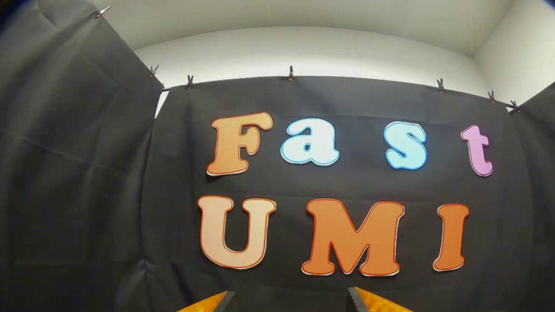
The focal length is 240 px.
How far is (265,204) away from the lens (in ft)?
2.753

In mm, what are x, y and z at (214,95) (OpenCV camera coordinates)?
(-333, -375, 1177)

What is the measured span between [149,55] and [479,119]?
137.51 inches

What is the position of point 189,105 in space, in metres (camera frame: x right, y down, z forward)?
(-0.470, -0.321, 1.172)

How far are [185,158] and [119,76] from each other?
586 mm

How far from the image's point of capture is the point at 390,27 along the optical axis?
80.80 inches

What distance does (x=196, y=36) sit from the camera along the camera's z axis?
2.484 m

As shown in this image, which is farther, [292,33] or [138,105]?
[292,33]

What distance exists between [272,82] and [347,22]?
6.191ft

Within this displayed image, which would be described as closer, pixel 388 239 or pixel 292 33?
pixel 388 239

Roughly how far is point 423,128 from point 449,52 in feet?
6.695

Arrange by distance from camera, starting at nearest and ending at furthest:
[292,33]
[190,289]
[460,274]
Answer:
[460,274] → [190,289] → [292,33]

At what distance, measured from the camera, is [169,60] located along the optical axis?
7.831ft

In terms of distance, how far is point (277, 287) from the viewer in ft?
2.334

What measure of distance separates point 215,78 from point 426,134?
4.072ft

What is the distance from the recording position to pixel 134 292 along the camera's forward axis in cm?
61.9

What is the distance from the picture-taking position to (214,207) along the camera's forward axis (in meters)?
0.879

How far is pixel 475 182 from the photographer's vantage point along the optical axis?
67.2cm

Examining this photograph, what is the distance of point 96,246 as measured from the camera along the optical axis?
550 mm

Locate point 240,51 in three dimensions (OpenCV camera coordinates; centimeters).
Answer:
(-38.6, -126.2, 219.2)

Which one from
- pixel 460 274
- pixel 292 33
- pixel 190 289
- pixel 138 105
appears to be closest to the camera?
pixel 460 274

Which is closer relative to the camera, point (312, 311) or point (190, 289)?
point (312, 311)

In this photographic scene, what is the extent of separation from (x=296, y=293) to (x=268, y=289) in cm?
10.5
